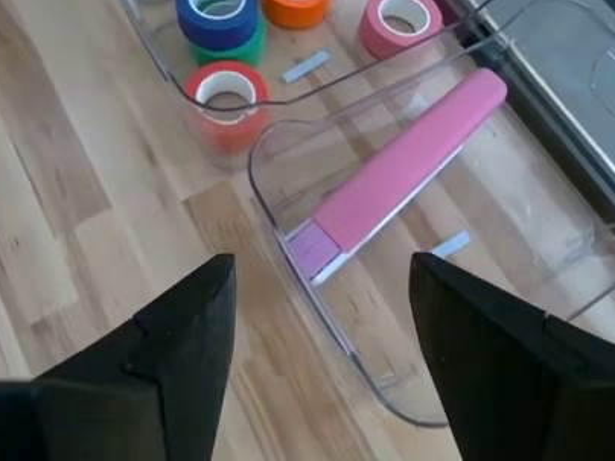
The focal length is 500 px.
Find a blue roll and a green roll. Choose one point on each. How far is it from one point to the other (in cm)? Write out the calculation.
Blue roll: at (218, 29), depth: about 35.5 cm
Green roll: at (248, 52), depth: about 38.4 cm
Difference across the image: about 2.2 cm
Depth difference = 38.4 - 35.5 = 2.9 cm
Straight-line distance = sqrt(difference across the image^2 + depth difference^2) = sqrt(2.2^2 + 2.9^2) = 3.6 cm
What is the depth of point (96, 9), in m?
0.412
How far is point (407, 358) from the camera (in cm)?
32.9
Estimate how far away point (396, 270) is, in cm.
35.0
